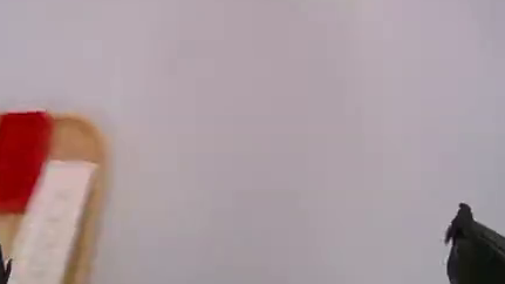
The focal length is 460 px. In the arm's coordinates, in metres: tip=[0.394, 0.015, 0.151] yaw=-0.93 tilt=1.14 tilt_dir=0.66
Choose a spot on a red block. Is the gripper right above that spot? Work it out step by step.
Red block: at (16, 163)
Going straight down, the gripper lands: below the picture
Gap right in the picture ≈ -0.142 m
Gap up in the picture ≈ 0.111 m
Picture right, in the arm's axes = (cos(yaw), sin(yaw)) = (cos(-0.93), sin(-0.93)) = (0.598, -0.802)
Picture up, in the arm's axes = (-sin(yaw), cos(yaw)) = (0.802, 0.598)
Move = gap right × picture right + gap up × picture up = -0.142 × (0.598, -0.802) + 0.111 × (0.802, 0.598) = (0.004, 0.180) m
New position = tip + move = (0.394, 0.015) + (0.004, 0.180) = (0.398, 0.195) m
Distance to move = √(0.004² + 0.180²) = 0.180 m
Lined up (within 0.02 m)? 0.180 ≥ 0.02, so no
